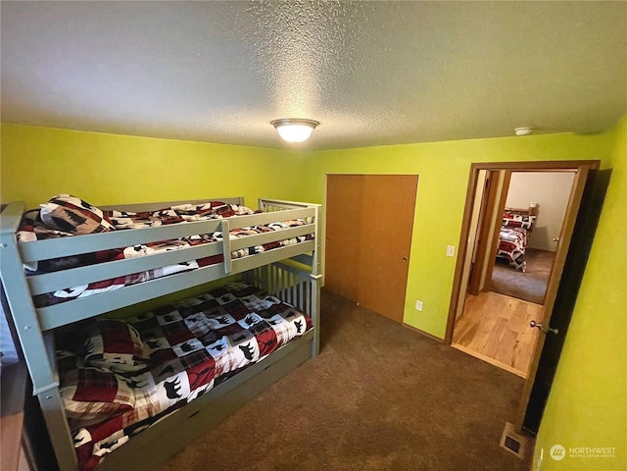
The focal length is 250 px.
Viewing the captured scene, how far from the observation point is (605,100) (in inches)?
43.8

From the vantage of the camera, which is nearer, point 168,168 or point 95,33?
point 95,33

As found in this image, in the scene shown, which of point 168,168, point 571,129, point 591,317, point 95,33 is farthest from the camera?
point 168,168

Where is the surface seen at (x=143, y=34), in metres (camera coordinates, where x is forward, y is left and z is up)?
(0.61, 0.41, 0.48)

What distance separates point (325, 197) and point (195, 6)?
3.25 m

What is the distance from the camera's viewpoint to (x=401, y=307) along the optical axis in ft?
10.4

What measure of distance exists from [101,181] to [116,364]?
4.86 ft

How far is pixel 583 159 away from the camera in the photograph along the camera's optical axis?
1.84 meters

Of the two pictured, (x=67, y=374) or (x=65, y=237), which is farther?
(x=67, y=374)

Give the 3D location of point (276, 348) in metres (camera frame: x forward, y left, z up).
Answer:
(2.14, 0.31, -0.96)

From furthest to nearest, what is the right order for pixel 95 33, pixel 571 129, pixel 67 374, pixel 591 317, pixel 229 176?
pixel 229 176 > pixel 571 129 > pixel 67 374 > pixel 591 317 > pixel 95 33

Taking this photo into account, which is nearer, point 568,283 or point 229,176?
point 568,283

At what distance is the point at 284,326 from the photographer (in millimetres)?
2223

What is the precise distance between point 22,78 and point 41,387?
126 centimetres

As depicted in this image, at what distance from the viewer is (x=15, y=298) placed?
3.38 feet

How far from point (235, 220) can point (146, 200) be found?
1235mm

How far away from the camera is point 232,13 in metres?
0.54

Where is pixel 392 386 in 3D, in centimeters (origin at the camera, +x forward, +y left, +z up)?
(227, -71, -134)

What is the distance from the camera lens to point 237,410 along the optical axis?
2004mm

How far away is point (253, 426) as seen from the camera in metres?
1.89

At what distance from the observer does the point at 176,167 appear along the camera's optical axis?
2.54 meters

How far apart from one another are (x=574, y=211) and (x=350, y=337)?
2248 mm

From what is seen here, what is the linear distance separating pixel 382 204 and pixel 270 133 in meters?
1.65
